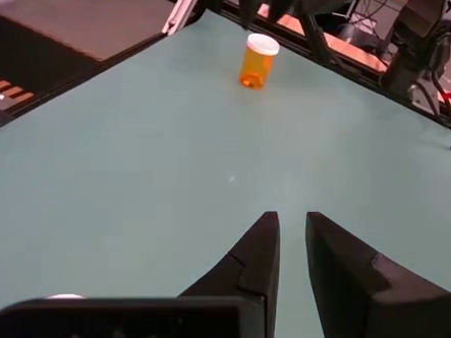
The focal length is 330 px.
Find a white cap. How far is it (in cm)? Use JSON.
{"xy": [262, 43], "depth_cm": 46.0}
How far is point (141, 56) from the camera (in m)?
0.466
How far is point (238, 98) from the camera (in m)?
0.465
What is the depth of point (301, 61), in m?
0.594
